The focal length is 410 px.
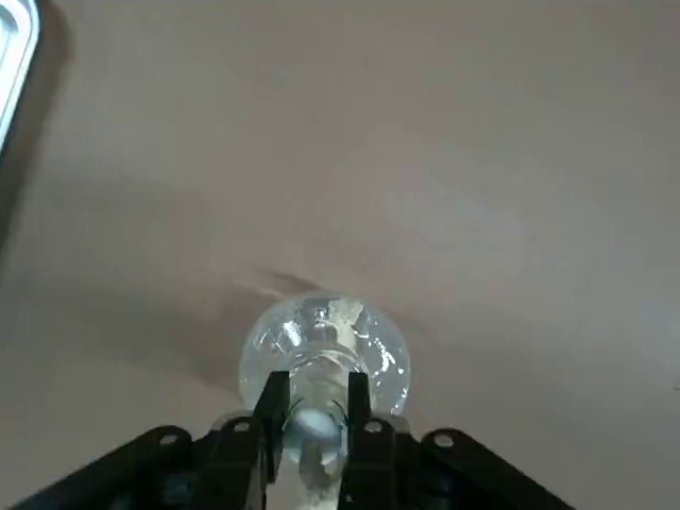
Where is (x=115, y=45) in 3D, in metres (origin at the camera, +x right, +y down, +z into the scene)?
(-0.112, -0.107, 0.202)

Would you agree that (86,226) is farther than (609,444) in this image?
No

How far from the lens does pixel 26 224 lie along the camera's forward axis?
204 millimetres

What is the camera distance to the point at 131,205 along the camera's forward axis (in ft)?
0.697

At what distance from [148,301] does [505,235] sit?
209 millimetres

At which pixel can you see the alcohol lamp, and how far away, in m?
(324, 355), 0.168 m

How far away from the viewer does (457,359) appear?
0.255m

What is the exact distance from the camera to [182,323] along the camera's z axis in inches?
8.83

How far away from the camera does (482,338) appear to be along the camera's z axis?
25.6cm

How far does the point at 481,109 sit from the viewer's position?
0.239 meters

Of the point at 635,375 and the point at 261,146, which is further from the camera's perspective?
the point at 635,375

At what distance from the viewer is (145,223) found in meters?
0.215

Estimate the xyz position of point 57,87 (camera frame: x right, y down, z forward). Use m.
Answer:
(-0.139, -0.085, 0.199)

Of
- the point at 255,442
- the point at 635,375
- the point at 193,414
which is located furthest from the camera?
the point at 635,375

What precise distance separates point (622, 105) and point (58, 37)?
31.6 cm

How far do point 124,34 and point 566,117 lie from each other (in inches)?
9.83

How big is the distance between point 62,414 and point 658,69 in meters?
0.403

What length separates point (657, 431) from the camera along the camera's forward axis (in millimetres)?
288
